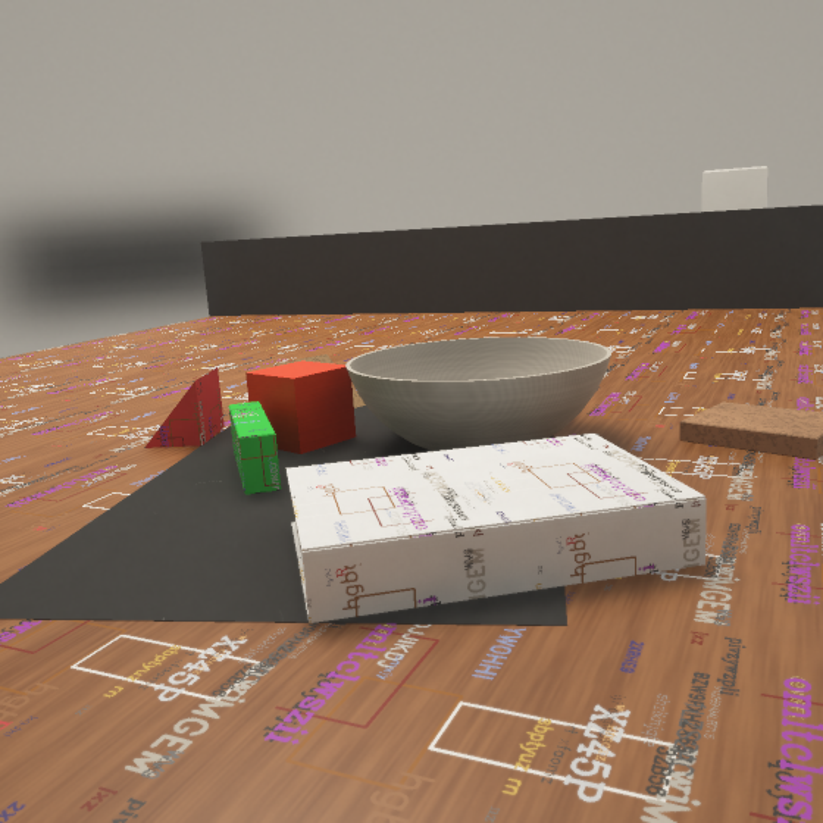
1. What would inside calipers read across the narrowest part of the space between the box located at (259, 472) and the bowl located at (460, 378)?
0.063m
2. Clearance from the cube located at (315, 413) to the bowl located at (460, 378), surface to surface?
0.007m
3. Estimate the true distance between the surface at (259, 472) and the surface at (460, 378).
0.220m
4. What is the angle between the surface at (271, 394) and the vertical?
0 degrees
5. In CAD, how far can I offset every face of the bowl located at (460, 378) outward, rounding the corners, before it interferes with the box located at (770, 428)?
0.060m
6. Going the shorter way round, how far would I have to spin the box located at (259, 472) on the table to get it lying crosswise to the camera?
75 degrees
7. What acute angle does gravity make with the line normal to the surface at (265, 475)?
90 degrees
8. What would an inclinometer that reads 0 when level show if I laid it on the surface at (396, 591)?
90 degrees
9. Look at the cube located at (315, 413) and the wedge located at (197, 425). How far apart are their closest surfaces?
0.041m
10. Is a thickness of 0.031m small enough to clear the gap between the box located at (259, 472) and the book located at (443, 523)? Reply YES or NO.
YES
